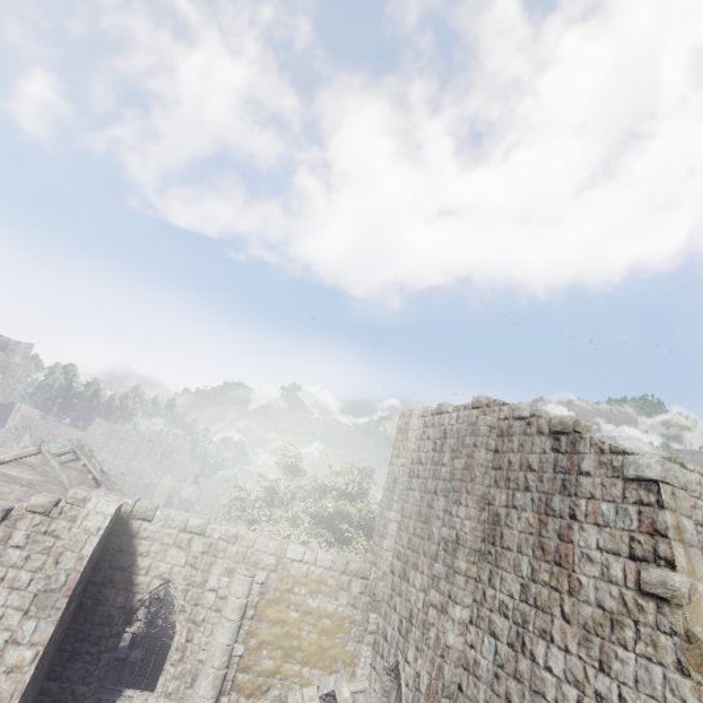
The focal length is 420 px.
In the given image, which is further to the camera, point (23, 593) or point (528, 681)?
point (23, 593)

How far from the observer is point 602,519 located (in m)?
8.56

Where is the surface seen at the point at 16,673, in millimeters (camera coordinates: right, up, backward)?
(-7220, -6965, -9548)

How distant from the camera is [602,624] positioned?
7892 mm

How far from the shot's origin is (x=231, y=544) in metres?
14.3

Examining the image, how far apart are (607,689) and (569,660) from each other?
0.83 metres

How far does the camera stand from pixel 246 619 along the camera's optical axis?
45.3ft

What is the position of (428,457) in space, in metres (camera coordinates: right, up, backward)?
(2.86, -3.92, -15.65)

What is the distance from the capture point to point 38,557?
12584 mm

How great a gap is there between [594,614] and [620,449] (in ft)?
10.2

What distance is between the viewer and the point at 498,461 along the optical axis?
39.4 ft

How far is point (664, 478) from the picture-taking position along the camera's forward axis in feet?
25.5

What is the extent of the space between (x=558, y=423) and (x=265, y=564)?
10.5m

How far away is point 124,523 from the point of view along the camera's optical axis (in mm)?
13261

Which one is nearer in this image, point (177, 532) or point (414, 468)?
point (177, 532)

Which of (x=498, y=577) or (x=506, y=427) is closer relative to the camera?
(x=498, y=577)

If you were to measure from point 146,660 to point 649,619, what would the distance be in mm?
23041

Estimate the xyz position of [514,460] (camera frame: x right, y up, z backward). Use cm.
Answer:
(440, -295, -1145)

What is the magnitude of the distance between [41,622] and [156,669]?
1430cm

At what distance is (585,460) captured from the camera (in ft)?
30.8

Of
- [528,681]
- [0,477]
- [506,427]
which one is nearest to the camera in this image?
[528,681]

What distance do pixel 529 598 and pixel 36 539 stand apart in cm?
1346

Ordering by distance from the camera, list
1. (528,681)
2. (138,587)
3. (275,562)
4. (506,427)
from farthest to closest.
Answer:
(275,562), (138,587), (506,427), (528,681)
